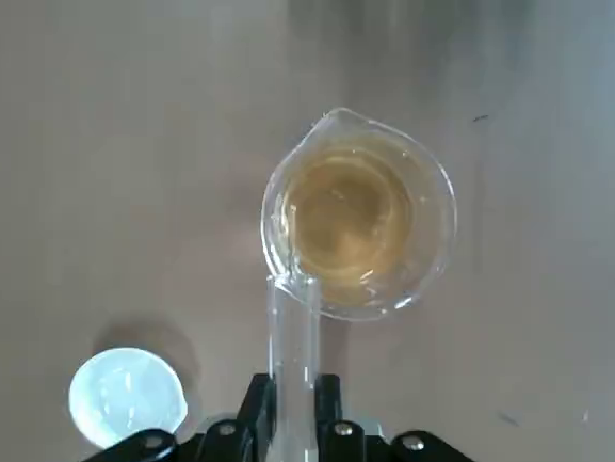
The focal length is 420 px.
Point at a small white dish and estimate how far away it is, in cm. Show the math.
Pixel: (124, 392)
Edge pixels: (70, 407), (179, 382)
Size in the image = sqrt((179 - 70)^2 + (407 - 382)^2) = 112 px
Actual size: about 6.6 cm
Depth = focal length * actual size / size in the image = 420 * 6.6 / 112 = 24.8 cm
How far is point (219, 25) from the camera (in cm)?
23.4
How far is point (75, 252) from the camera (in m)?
0.250
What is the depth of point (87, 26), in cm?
22.9
